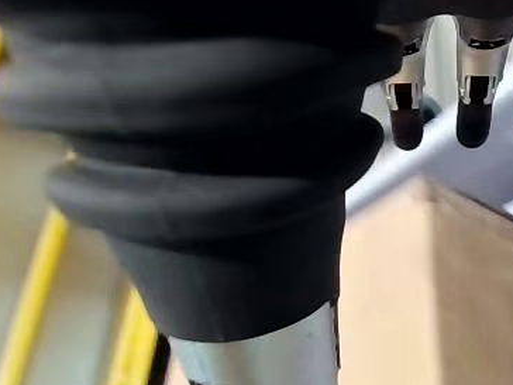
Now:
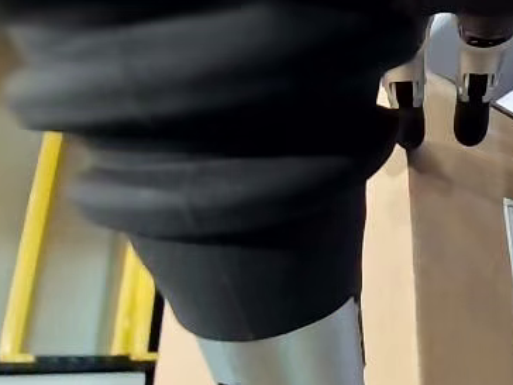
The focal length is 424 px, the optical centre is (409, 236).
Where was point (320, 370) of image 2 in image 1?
on the gripper
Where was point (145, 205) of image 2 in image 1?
on the gripper
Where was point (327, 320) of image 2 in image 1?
on the gripper
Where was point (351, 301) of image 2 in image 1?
on the gripper
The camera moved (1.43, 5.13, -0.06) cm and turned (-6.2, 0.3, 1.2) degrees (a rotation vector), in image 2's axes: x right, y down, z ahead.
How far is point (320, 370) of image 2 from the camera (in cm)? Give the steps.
Same point in image 1: it moves with the camera, so can't triangulate
Estimated depth ~ 6.6 cm
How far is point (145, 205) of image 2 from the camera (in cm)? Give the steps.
Same point in image 1: it moves with the camera, so can't triangulate
Estimated depth ~ 5.0 cm
